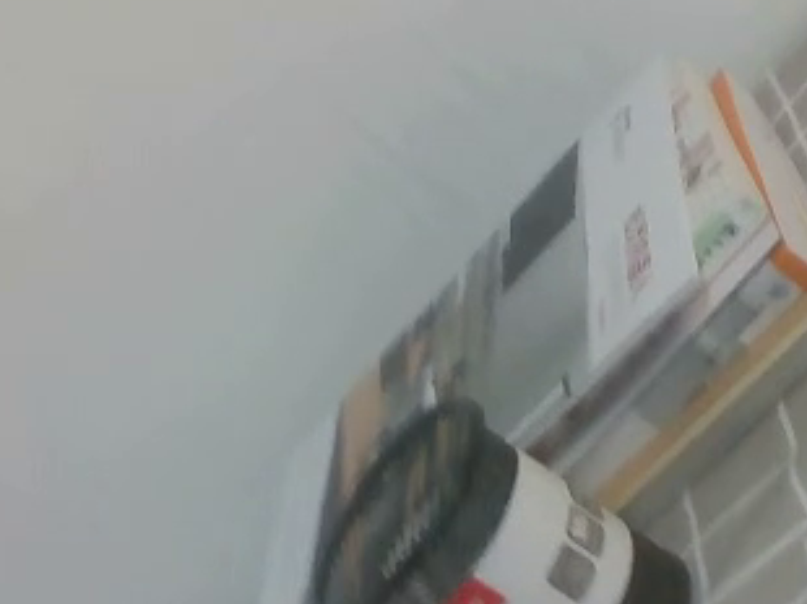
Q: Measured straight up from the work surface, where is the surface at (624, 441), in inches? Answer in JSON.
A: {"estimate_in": 1.1}
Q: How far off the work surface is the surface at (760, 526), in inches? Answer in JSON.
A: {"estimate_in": 0.0}
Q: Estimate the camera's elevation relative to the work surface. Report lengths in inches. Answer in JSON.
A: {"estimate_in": 10.3}
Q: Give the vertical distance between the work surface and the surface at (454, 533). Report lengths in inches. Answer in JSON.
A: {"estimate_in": 3.5}
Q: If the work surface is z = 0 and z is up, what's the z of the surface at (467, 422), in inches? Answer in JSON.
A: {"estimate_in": 3.8}
